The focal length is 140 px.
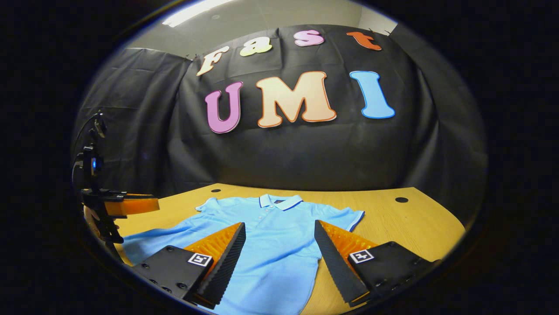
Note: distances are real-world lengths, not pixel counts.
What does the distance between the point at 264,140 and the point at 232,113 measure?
25.0cm

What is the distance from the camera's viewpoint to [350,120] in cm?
52.5

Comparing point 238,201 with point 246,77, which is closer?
point 238,201

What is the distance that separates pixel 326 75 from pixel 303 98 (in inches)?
7.79

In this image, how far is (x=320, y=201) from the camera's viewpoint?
48.0 cm

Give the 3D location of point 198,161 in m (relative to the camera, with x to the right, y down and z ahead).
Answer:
(-0.526, 0.002, 0.804)

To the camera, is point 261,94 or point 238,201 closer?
point 238,201

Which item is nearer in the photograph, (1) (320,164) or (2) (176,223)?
(2) (176,223)

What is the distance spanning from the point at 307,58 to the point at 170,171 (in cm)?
126.7

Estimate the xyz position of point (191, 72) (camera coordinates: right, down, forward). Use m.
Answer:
(-0.747, -0.849, 0.759)

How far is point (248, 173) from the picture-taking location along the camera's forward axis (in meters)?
0.721

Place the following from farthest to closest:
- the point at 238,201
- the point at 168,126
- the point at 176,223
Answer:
the point at 168,126 > the point at 238,201 > the point at 176,223

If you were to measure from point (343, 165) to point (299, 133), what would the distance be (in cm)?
25.1

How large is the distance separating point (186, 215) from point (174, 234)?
0.120m

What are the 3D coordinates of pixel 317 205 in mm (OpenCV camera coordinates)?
(129, 172, 449)

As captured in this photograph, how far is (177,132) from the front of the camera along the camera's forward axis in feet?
2.651

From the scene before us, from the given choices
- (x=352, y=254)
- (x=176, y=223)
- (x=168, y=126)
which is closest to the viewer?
(x=352, y=254)

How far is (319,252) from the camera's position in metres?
0.222

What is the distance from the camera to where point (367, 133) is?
50.5cm

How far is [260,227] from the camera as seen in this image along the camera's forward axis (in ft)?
1.048

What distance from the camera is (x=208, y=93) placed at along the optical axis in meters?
0.722

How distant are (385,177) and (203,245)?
688 millimetres

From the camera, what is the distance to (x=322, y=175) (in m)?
0.602
